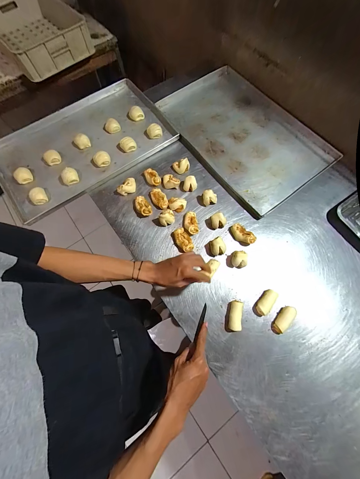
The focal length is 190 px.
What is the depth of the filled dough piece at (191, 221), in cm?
67.1
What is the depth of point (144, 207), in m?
0.679
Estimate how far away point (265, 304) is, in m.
0.567
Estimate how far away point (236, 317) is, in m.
0.549
